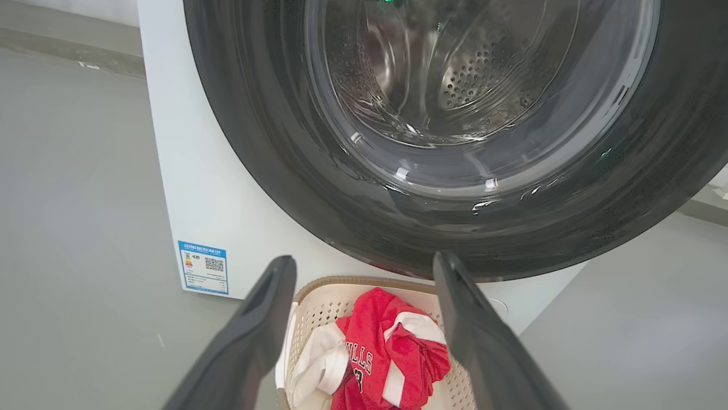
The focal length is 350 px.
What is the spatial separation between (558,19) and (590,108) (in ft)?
0.331

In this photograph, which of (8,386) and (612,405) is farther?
(612,405)

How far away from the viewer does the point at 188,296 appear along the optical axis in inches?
21.96

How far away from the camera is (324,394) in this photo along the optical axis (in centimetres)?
48.6

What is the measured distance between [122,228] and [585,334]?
3.274ft

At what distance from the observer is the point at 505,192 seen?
17.07 inches

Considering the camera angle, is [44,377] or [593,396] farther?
[593,396]

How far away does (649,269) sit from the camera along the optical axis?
42.03 inches

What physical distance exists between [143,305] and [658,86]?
71.5 centimetres

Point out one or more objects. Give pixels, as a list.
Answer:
- perforated steel drum (468,76)

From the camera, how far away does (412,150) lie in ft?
1.436

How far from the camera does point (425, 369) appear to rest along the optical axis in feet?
1.619

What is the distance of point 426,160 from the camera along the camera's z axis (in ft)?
1.451

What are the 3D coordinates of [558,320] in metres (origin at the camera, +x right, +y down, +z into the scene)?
(0.459, 0.271, 0.776)

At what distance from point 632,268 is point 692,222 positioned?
2.294 feet

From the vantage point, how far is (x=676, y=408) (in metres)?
0.672

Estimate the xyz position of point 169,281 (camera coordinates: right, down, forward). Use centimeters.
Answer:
(-32.0, 12.7, 57.0)
